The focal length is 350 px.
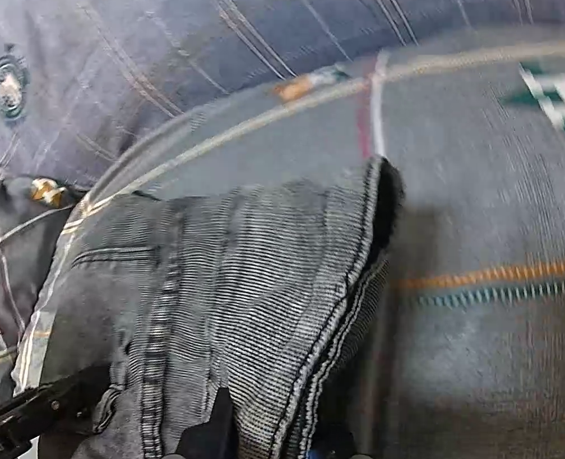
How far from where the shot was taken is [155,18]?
36.4 cm

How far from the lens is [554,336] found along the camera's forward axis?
0.113 m

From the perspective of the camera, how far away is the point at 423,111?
22.6cm

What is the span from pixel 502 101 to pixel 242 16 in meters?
0.296

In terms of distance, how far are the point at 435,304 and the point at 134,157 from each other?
0.463m

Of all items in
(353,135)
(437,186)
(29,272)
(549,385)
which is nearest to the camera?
(549,385)

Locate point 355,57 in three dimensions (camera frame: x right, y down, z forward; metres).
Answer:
(0.084, -0.202, 0.359)

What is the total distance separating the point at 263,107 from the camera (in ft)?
1.168

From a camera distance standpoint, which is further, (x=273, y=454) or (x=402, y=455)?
(x=402, y=455)

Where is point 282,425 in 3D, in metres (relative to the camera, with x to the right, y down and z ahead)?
(0.000, 0.056, 0.088)

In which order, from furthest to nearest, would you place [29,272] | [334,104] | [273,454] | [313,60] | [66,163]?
[66,163] → [29,272] → [313,60] → [334,104] → [273,454]

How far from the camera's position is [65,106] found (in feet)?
1.500

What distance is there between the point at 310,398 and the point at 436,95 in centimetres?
23.2

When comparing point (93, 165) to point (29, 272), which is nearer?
point (29, 272)

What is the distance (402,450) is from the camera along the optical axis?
119mm

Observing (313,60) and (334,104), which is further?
(313,60)

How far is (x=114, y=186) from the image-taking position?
46.7cm

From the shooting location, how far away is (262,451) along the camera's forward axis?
0.086m

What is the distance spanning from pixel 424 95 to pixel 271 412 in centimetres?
24.2

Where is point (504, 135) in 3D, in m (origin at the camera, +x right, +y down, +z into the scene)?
(0.137, -0.066, 0.179)

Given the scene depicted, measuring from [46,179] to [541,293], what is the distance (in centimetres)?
72.4

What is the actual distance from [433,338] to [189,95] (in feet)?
1.390

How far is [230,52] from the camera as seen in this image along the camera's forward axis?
390 millimetres
